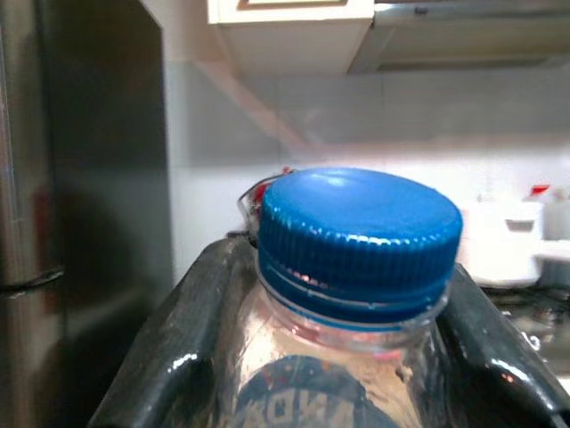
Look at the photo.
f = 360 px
How far is it from the blue cap at <359, 233> over to the spot at <504, 298> (centimetres)? No need to be exact.
The segment joining the blue cap at <359, 233> and the spot at <504, 298> has a length of 86 centimeters.
How far is it from the spot at <170, 115> over to the spot at <281, 138> (centimetres)? No need to be exact.
The segment joining the spot at <170, 115> and the spot at <281, 138> has a length of 30 centimeters.
How far is it from the spot at <468, 146> over to the spot at <478, 294> (centimetres)? No need to be exact.
The segment joining the spot at <468, 146> and the spot at <478, 294> has a length of 103 centimeters.
How far is it from the spot at <294, 114> over to the spot at <163, 73> (centimetres)? No need to be exact.
The segment joining the spot at <294, 114> and the spot at <163, 73> has a length of 34 centimeters.
